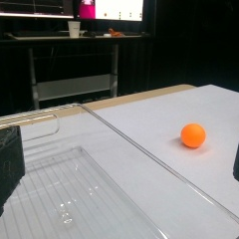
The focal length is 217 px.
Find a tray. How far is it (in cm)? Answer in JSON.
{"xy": [88, 189], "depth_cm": 28.0}
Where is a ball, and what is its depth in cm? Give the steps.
Location: (193, 135)
Endpoints: (180, 136), (206, 136)
Size in the image = 206 - 180 = 26 px
Physical size ≈ 4.2 cm
Depth = focal length · physical size / size in the image = 217 · 4.2 / 26 = 35.1 cm
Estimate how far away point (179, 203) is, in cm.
25.3
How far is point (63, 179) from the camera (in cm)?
29.6
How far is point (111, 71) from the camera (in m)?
2.159
